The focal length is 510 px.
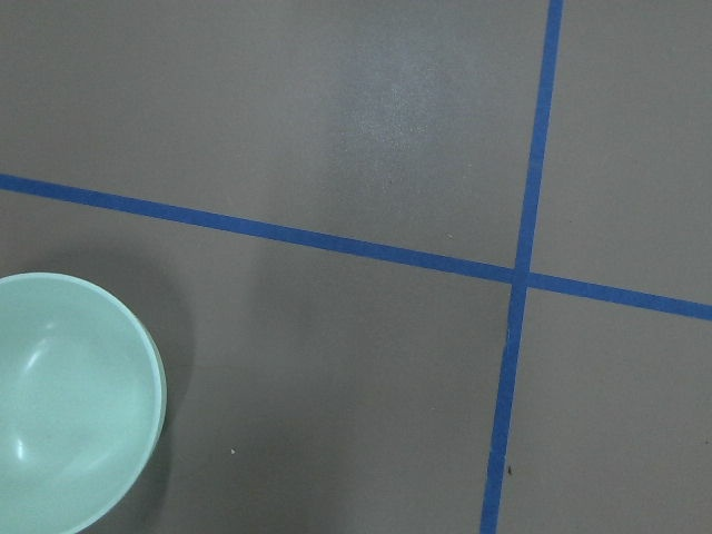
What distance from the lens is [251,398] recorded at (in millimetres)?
317

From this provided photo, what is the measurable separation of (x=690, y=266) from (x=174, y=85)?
368 mm

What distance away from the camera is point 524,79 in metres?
0.359

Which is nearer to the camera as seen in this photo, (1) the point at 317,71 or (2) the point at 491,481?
(2) the point at 491,481

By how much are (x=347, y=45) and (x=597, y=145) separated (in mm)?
187

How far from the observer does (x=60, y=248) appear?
0.329 m

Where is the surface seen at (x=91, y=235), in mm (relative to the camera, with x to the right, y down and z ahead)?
(-171, -19, 331)

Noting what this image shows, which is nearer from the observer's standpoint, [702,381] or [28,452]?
[28,452]

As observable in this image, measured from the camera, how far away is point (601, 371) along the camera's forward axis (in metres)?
0.327

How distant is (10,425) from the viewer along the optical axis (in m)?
0.296

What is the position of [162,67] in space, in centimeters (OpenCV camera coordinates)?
(-13.3, -13.6, 35.2)

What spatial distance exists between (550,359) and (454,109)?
0.586 feet

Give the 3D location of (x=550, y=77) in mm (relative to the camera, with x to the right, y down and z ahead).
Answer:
(136, -132, 360)

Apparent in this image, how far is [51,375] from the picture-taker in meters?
0.304

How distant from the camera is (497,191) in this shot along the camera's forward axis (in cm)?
34.5

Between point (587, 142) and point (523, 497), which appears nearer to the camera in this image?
point (523, 497)

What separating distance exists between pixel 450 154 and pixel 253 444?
22.7 centimetres

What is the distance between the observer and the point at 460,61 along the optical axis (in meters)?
0.360

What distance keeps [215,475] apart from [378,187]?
8.17 inches

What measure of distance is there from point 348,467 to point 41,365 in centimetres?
19.3

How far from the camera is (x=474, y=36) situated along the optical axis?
1.193 ft
